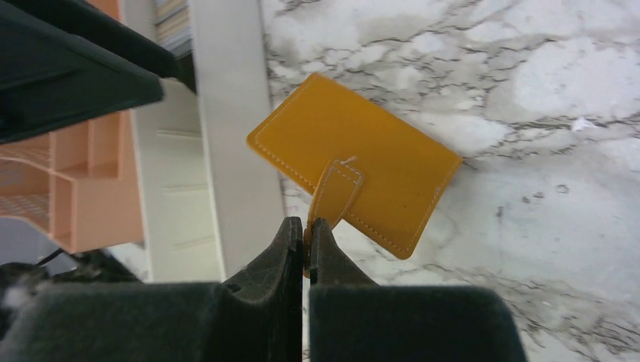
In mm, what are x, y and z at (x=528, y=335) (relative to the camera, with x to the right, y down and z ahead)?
(128, 94, 199)

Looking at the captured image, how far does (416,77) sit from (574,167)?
0.363ft

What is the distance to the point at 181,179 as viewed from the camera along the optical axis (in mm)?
316

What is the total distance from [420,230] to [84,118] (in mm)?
179

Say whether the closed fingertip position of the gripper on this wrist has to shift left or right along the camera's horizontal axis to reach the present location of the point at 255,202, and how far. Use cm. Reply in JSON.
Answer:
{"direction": "left", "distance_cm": 4.9}

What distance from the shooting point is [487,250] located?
0.690ft

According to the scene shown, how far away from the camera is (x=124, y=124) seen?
1.231ft

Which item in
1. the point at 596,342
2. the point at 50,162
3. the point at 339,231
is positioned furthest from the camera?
the point at 50,162

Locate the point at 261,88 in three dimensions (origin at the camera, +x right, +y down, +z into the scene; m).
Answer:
(-0.054, -0.084, 0.291)

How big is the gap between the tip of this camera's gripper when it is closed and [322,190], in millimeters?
18

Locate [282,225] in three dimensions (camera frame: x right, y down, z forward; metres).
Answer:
(-0.016, 0.017, 0.130)

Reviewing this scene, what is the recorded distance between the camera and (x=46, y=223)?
42.6 centimetres

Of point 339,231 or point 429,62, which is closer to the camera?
point 429,62

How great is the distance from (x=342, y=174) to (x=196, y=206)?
8.33 inches

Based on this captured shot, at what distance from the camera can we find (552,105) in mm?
188

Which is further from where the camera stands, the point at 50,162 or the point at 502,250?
the point at 50,162

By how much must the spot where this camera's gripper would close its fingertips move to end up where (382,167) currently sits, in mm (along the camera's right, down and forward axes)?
(38, -27, 28)

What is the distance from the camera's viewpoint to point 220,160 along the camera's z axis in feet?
0.79

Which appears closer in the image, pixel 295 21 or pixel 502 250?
pixel 502 250

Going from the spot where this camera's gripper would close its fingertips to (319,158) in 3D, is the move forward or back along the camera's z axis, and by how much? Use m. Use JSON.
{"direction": "forward", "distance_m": 0.023}

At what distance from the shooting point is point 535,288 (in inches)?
7.74

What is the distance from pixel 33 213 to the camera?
460 mm

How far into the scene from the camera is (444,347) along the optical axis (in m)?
0.03

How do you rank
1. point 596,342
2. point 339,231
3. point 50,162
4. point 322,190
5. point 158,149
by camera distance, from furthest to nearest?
1. point 50,162
2. point 158,149
3. point 339,231
4. point 596,342
5. point 322,190

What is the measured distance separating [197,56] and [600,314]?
30.0 cm

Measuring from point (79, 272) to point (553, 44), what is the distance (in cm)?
60.1

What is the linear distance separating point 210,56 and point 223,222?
0.12 meters
